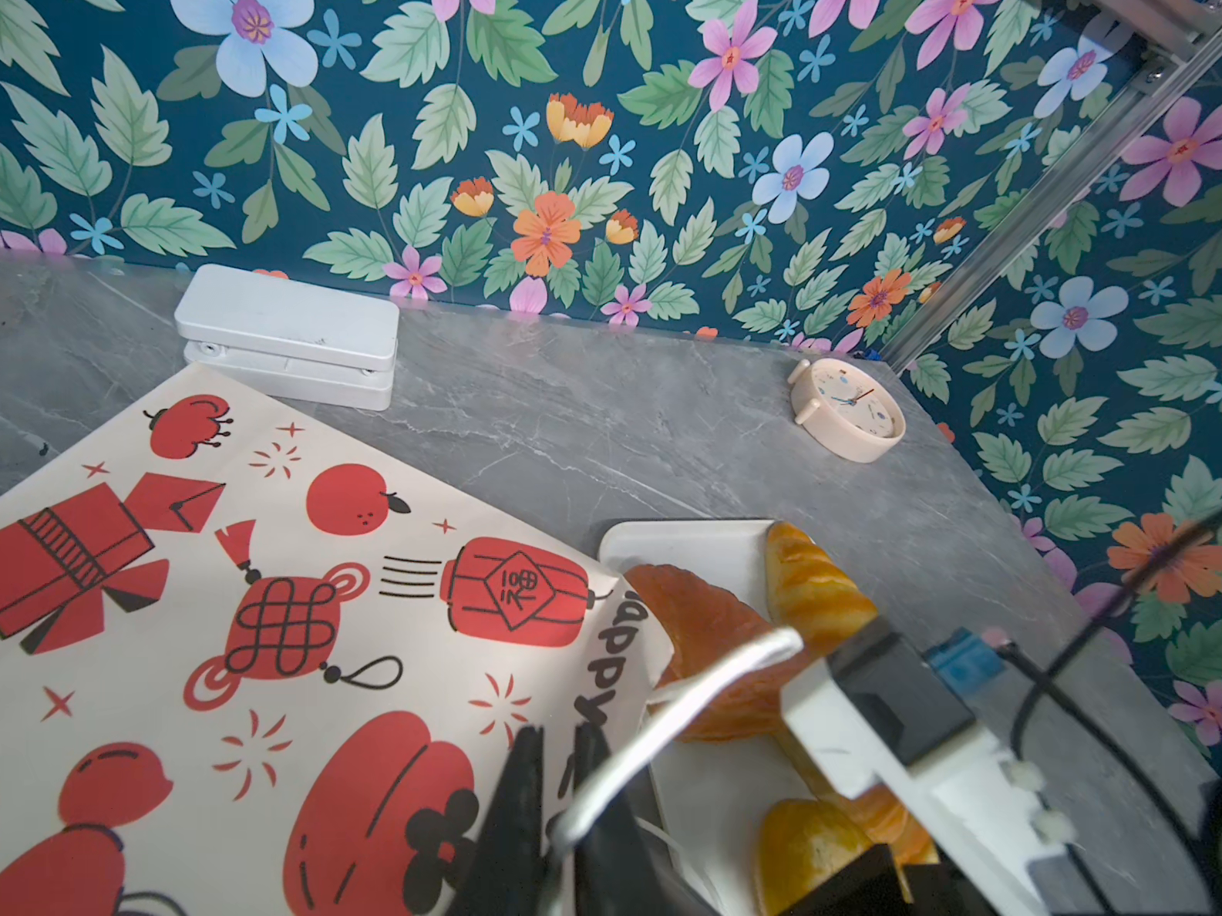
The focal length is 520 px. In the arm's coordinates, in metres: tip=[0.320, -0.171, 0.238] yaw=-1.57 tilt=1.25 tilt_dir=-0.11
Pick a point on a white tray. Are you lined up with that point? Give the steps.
White tray: pixel (718, 782)
Where the gripper would land if lowered vertically: (412, 902)
Offset right in the image ~ 0.174 m
Offset up in the image ~ 0.057 m
Image right, in the arm's axes = (cos(yaw), sin(yaw)) = (cos(-1.57), sin(-1.57)) = (0.001, -1.000)
Image up, in the arm's axes = (-sin(yaw), cos(yaw)) = (1.000, 0.001)
Move = offset right * image right + offset up * image up = 0.174 * (0.001, -1.000) + 0.057 * (1.000, 0.001) = (0.057, -0.174) m
Target = tip + move = (0.320, -0.171) + (0.057, -0.174) = (0.377, -0.345) m
Length of the move = sqrt(0.057**2 + (-0.174)**2) = 0.183 m
Lined up (within 0.02 m)? 0.183 >= 0.02, so no
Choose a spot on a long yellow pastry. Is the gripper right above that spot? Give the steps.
Long yellow pastry: pixel (816, 599)
Where the gripper would land if lowered vertically: (412, 902)
Offset right in the image ~ 0.258 m
Offset up in the image ~ 0.166 m
Image right, in the arm's axes = (cos(yaw), sin(yaw)) = (cos(-1.57), sin(-1.57)) = (0.001, -1.000)
Image up, in the arm's axes = (-sin(yaw), cos(yaw)) = (1.000, 0.001)
Move = offset right * image right + offset up * image up = 0.258 * (0.001, -1.000) + 0.166 * (1.000, 0.001) = (0.166, -0.258) m
Target = tip + move = (0.320, -0.171) + (0.166, -0.258) = (0.486, -0.429) m
Length of the move = sqrt(0.166**2 + (-0.258)**2) = 0.307 m
Lined up (within 0.02 m)? 0.307 >= 0.02, so no
